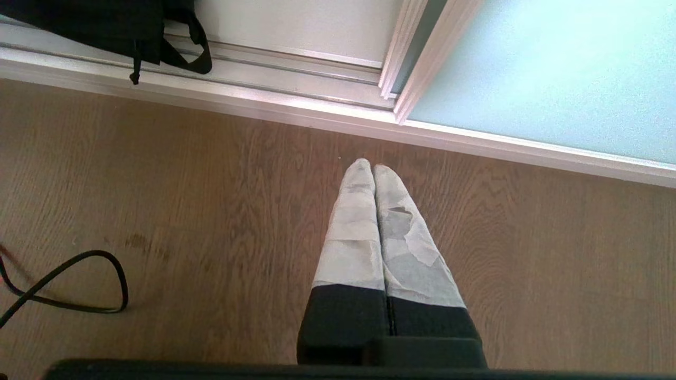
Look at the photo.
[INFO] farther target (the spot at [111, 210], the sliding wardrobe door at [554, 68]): spot at [111, 210]
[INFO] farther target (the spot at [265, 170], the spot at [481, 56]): spot at [265, 170]
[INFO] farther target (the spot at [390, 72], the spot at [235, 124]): spot at [235, 124]
